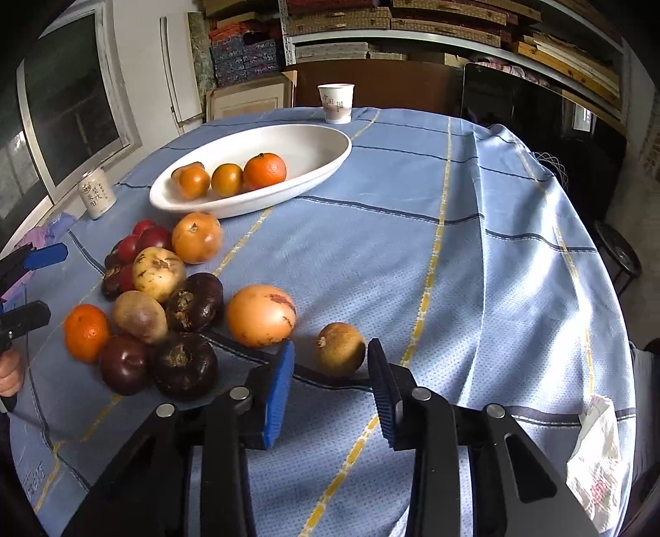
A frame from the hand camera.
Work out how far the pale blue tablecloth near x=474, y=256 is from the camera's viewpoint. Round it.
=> 7 inches
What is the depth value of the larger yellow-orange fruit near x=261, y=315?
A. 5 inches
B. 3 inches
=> A
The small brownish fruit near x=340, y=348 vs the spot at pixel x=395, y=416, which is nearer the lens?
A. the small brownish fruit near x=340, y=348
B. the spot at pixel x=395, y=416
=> B
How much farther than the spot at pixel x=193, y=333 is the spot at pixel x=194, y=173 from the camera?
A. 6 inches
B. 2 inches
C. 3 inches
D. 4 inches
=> D
